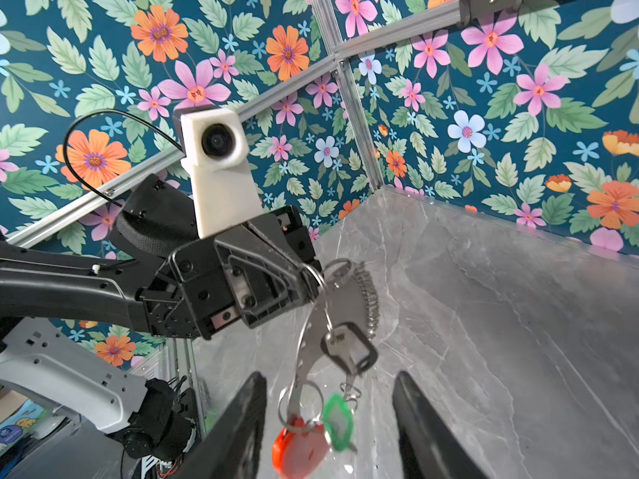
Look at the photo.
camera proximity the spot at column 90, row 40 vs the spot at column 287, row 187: the spot at column 90, row 40
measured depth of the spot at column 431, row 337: 471 millimetres
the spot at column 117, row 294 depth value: 267 millimetres
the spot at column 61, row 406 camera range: 371 millimetres
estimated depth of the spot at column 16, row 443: 703 millimetres
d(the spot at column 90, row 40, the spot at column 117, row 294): 539 millimetres
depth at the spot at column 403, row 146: 749 millimetres
